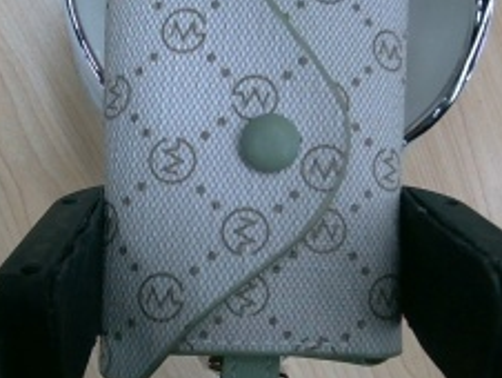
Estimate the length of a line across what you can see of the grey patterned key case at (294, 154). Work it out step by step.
Real span ≈ 5.1 cm
Edge pixels: (109, 151), (397, 156)
Apparent span = √((397 - 109)² + (156 - 151)²) = 288 px
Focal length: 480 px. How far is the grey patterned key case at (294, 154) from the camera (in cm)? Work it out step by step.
Depth = focal length × real span / apparent span = 480 × 5.1 / 288 = 8.5 cm
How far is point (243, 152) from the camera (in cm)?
8.1
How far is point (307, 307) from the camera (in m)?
0.083
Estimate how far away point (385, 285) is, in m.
0.085
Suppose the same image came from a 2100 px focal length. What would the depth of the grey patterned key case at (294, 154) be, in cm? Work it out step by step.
Depth = focal length × real span / apparent span = 2100 × 5.1 / 288 = 37.2 cm
